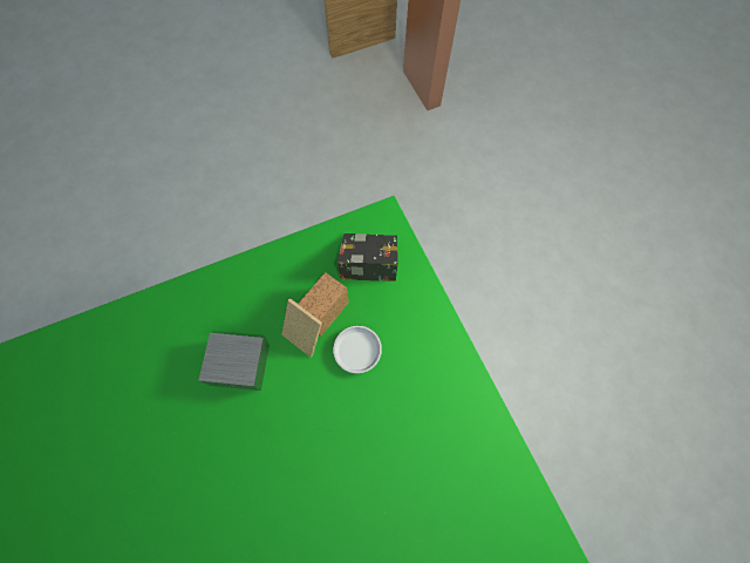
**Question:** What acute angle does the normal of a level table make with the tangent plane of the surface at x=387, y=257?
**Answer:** Approximately 52°

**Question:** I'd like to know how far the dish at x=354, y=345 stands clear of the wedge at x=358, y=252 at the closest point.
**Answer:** Approximately 3in

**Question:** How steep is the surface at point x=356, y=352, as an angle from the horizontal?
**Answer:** Approximately 0°

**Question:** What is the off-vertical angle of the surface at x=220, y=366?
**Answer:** Approximately 90°

